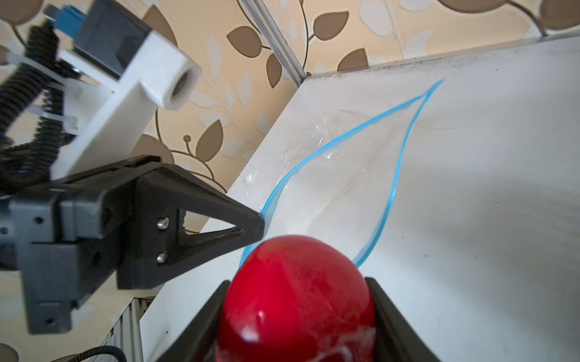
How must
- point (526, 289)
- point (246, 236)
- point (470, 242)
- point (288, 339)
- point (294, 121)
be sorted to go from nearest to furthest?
point (288, 339) → point (246, 236) → point (526, 289) → point (470, 242) → point (294, 121)

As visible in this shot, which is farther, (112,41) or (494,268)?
(494,268)

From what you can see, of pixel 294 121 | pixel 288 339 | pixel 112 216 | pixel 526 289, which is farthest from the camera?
pixel 294 121

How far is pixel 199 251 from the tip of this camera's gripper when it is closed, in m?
0.079

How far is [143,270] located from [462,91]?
413 millimetres

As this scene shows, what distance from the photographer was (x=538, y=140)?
218 mm

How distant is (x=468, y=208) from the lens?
0.222 metres

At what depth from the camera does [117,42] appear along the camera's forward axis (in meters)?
0.100

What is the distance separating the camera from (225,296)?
0.258ft

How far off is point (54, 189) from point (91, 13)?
3.03 inches

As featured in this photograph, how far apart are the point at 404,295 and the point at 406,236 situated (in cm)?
6.1

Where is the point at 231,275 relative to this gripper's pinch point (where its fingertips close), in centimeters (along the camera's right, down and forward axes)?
(-11.7, 11.7, 27.1)

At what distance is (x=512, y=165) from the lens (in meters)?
0.219

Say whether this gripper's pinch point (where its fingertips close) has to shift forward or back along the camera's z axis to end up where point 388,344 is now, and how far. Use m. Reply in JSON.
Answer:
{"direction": "back", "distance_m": 0.028}

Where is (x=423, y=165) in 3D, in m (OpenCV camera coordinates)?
(0.168, -0.014, 0.274)

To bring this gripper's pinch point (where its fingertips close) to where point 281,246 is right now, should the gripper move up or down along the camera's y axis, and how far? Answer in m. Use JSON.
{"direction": "up", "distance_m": 0.025}

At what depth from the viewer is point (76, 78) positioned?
0.354 feet

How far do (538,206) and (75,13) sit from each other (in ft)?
1.195

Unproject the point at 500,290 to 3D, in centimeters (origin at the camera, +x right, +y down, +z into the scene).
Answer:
(17.8, 9.4, 17.9)

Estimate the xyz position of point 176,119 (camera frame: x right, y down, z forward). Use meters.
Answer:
(-0.287, -0.125, 0.483)

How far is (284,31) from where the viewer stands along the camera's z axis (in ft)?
1.846

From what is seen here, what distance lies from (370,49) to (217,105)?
0.393 meters

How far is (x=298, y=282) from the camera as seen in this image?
0.068 m

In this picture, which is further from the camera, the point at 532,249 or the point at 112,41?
the point at 532,249

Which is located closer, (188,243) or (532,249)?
(188,243)

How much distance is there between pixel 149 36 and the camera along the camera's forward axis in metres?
0.102
